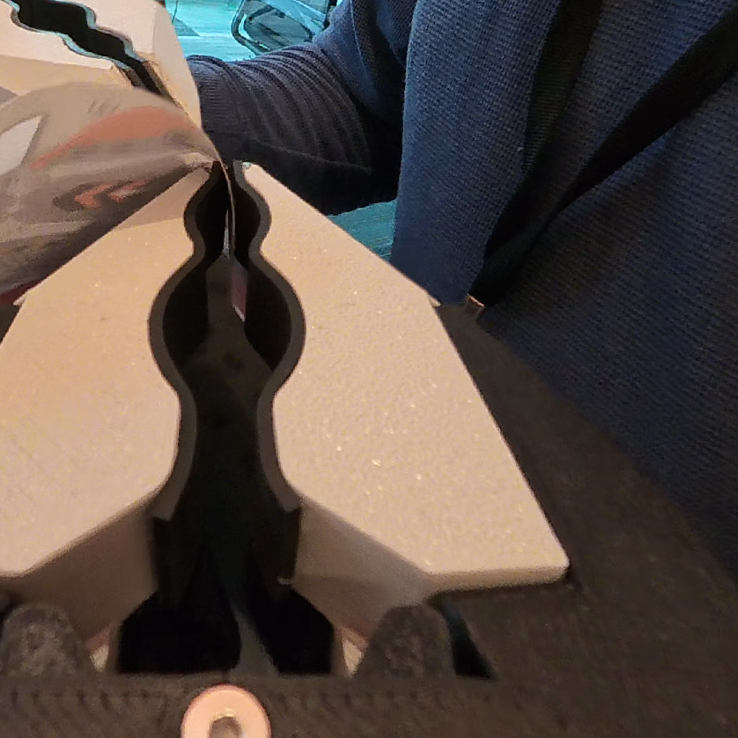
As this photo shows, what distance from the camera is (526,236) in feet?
0.880

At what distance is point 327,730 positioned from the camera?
0.181 ft

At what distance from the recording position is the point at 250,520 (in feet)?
0.791

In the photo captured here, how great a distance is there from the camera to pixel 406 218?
33.0 cm

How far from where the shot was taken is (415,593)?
0.227 ft

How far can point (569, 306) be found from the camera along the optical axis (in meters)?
0.264
